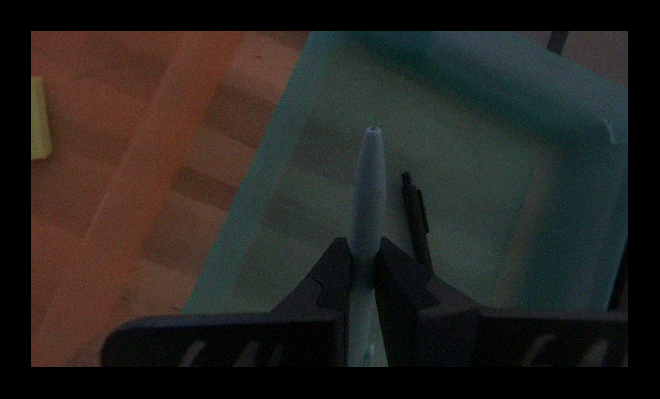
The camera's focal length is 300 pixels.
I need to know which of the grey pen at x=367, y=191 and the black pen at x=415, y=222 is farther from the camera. the black pen
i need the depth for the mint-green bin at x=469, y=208 21.5 centimeters
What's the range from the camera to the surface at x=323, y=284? 7.0 centimeters
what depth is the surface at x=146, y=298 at 17.9 centimeters
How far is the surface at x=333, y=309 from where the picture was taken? 6.0 centimeters
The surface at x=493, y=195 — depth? 21.8 centimeters
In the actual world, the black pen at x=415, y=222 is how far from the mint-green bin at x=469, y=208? 4.5 centimeters
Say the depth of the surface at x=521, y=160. 22.4 centimeters
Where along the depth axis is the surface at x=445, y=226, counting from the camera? 21.1 centimeters
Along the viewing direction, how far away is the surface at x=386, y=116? 20.8 centimeters
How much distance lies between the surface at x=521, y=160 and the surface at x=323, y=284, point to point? 21.4 centimeters
